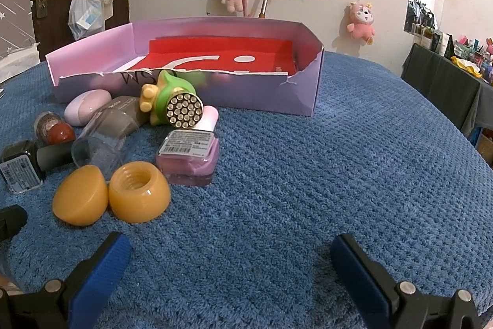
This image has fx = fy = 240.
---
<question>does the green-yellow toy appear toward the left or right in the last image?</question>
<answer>Left.</answer>
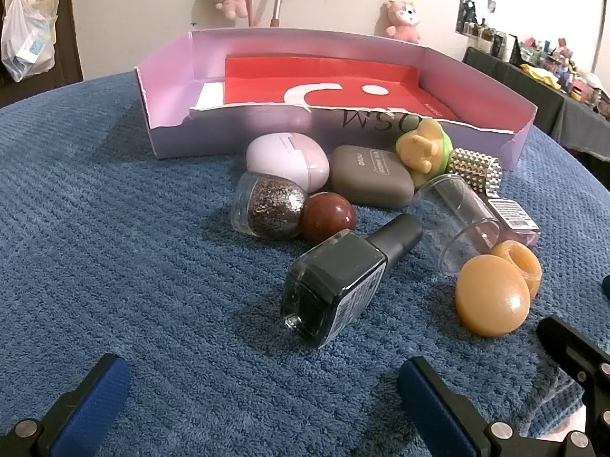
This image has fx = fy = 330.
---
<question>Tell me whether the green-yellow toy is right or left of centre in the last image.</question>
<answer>Right.</answer>
